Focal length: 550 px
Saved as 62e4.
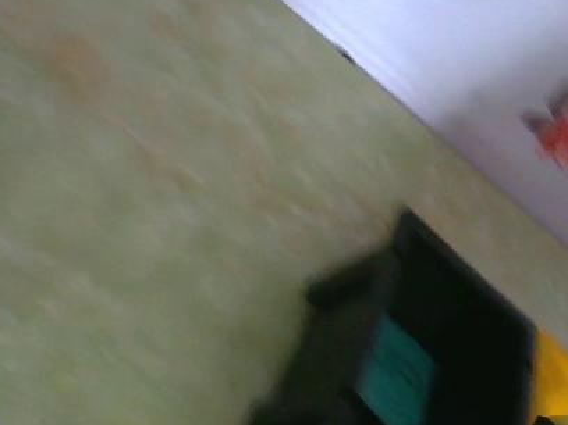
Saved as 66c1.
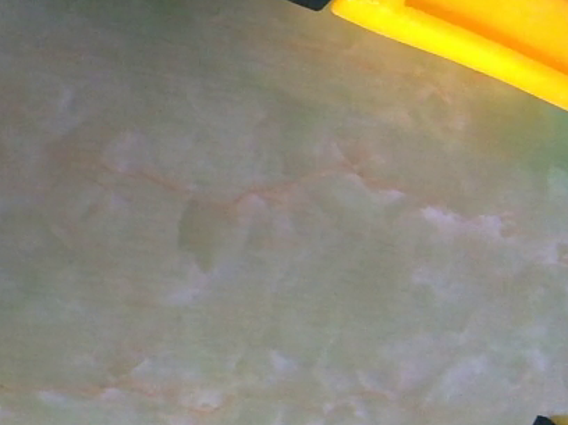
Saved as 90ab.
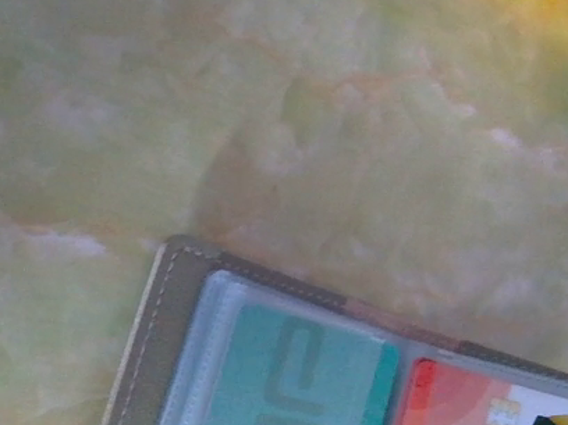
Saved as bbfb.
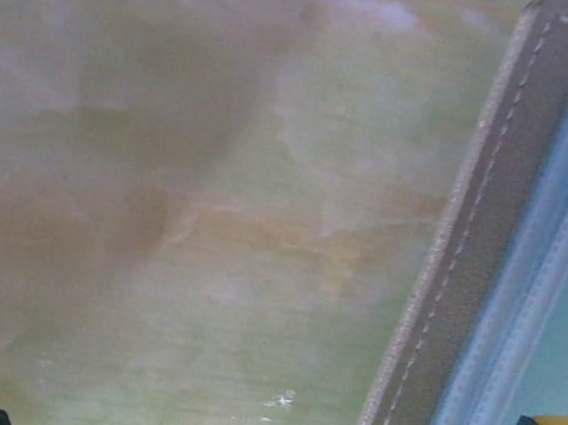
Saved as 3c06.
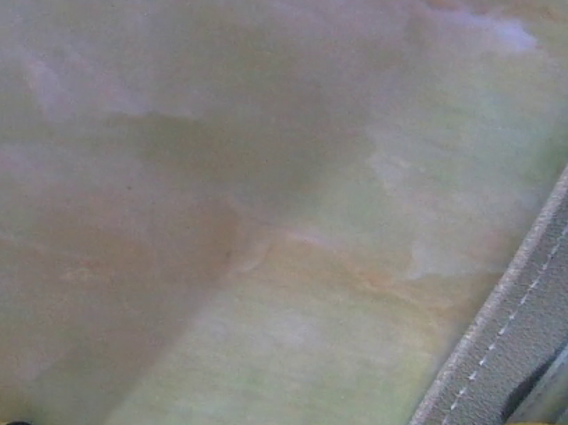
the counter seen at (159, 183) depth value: 83 mm.
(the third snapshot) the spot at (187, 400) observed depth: 130 mm.
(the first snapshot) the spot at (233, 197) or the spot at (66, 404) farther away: The spot at (233, 197).
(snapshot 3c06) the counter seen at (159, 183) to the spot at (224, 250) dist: 14 mm.
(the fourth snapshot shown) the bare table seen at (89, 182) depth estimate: 92 mm.
